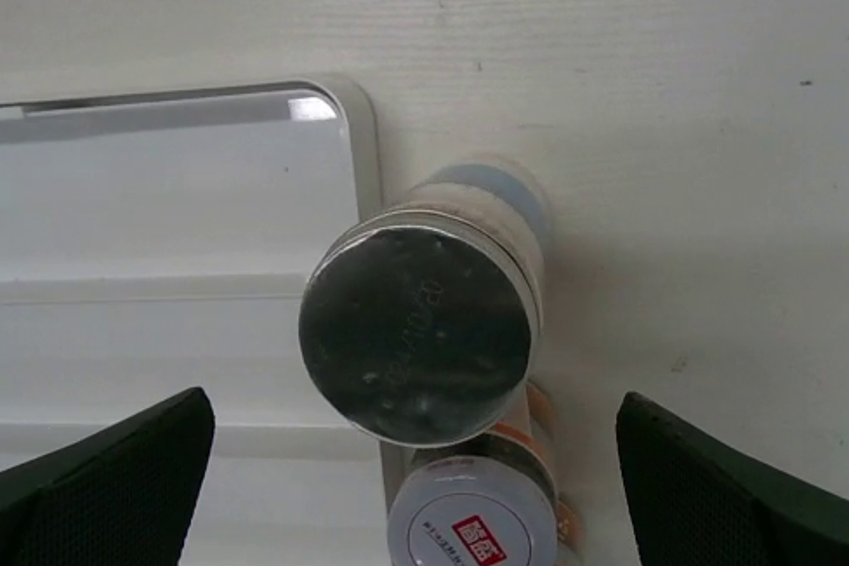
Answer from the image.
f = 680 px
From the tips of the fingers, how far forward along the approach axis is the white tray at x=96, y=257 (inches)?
5.9
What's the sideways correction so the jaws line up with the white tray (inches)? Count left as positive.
6.4
